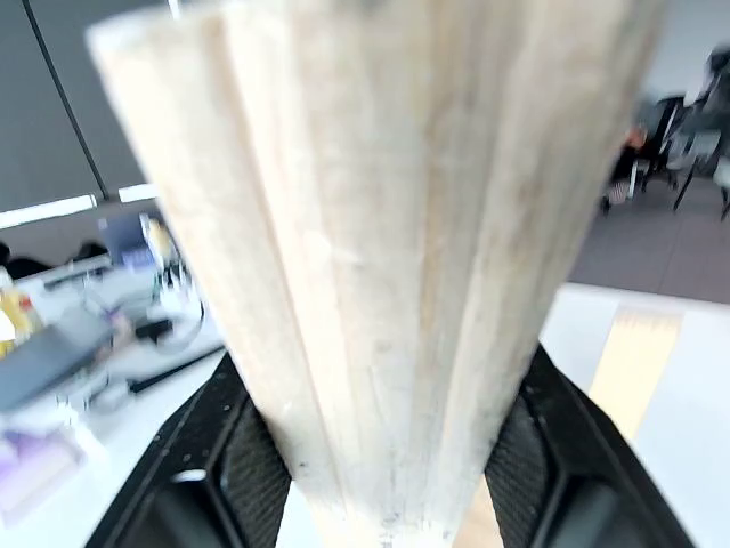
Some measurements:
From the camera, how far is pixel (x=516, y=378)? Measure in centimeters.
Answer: roughly 6 centimeters
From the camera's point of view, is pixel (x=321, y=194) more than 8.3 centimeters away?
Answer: no
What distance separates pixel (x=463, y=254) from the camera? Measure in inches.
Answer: roughly 2 inches
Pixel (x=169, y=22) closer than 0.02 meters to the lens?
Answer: no
